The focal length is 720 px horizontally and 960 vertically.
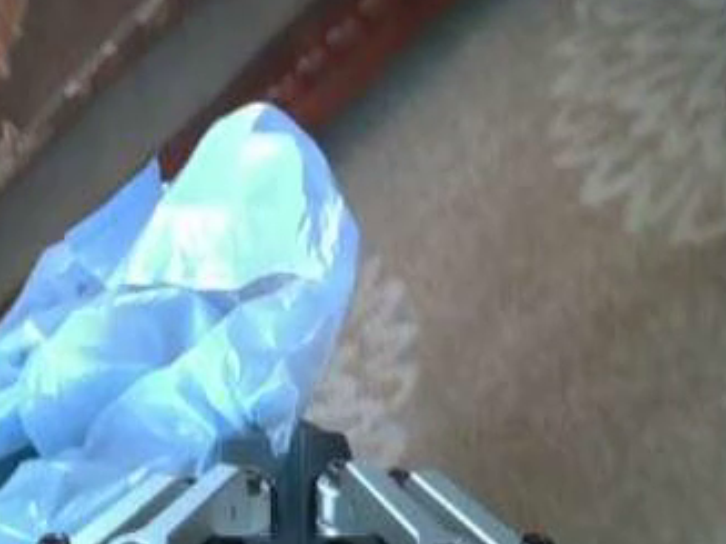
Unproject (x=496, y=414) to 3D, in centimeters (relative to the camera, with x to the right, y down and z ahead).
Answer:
(9.3, 7.6, 55.5)

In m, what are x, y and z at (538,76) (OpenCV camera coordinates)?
(0.172, -0.149, 0.762)

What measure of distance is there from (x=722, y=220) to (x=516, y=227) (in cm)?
15.8

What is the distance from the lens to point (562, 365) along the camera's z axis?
0.549 m

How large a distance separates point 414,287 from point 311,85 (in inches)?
7.91

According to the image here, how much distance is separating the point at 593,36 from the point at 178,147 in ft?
1.394

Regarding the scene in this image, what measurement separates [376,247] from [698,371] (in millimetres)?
323

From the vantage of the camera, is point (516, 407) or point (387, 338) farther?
point (387, 338)

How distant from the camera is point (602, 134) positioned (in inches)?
26.07

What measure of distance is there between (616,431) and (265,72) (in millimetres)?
426

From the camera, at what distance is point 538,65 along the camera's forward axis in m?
0.772

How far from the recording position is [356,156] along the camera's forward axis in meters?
0.859

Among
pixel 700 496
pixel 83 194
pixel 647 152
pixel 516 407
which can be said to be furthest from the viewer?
pixel 83 194

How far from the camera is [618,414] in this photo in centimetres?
50.6

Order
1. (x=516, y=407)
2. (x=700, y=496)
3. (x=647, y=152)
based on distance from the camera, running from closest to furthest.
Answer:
(x=700, y=496)
(x=516, y=407)
(x=647, y=152)

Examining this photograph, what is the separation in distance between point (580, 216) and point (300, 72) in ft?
0.970

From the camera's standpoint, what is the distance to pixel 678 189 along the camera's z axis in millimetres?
586

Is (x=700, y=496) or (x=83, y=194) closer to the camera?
(x=700, y=496)

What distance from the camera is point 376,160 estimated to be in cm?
83.2

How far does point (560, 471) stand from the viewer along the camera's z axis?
50.3 centimetres

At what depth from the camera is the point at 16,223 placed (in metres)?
0.711

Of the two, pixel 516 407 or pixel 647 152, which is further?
pixel 647 152

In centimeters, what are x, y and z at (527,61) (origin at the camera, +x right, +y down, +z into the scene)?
(16.6, -16.6, 78.5)
